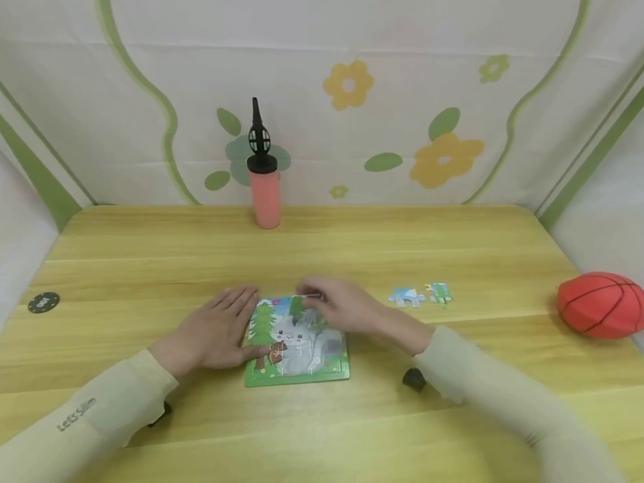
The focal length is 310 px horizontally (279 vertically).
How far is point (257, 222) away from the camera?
631 mm

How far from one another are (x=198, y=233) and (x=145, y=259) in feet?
0.330

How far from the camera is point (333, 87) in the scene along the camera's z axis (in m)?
0.491

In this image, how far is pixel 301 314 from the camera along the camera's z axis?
479 millimetres

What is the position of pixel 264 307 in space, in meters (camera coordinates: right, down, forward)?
(-0.095, 0.121, 0.521)

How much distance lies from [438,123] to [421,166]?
102mm

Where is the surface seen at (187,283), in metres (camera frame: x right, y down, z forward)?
(-0.223, 0.078, 0.533)

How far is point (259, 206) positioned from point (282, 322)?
242 mm

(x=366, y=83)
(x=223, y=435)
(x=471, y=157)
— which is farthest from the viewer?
(x=471, y=157)

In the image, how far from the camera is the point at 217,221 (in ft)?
2.113

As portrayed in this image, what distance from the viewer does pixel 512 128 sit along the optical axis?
59.2cm

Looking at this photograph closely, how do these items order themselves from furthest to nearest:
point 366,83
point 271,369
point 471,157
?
point 471,157, point 366,83, point 271,369

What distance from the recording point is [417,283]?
57.3 cm

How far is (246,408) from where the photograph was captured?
0.424 m

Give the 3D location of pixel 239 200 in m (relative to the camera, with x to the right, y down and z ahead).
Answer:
(-0.178, -0.097, 0.686)

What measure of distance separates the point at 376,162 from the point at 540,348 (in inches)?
18.65

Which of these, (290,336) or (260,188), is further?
(260,188)

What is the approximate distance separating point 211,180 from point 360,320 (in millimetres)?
437

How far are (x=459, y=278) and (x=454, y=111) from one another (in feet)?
1.132

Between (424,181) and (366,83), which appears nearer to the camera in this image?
(366,83)

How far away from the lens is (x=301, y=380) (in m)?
0.449

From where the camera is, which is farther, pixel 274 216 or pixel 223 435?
pixel 274 216

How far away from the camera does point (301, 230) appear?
0.635 m
